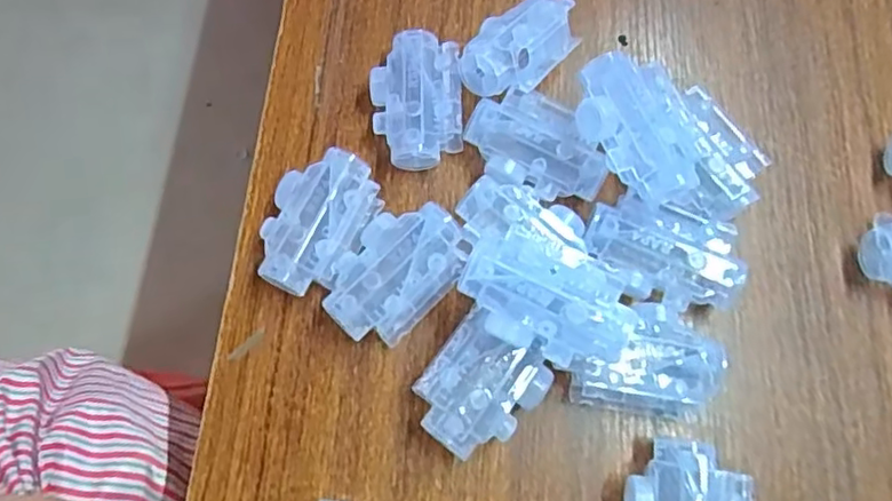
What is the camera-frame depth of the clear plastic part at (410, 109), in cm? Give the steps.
Edge pixels: (412, 29), (419, 171)
Real span parallel to the image plane ≈ 7.2 cm
Span in pixels = √((419 - 412)² + (171 - 29)²) = 142 px
Focal length ≈ 680 px
Depth = focal length · real span / span in pixels = 680 · 7.2 / 142 = 34.5 cm
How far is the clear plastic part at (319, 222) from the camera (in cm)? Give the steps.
Edge pixels: (357, 156), (267, 282)
Real span parallel to the image plane ≈ 7.4 cm
Span in pixels = √((357 - 267)² + (282 - 156)²) = 155 px
Depth = focal length · real span / span in pixels = 680 · 7.4 / 155 = 32.5 cm
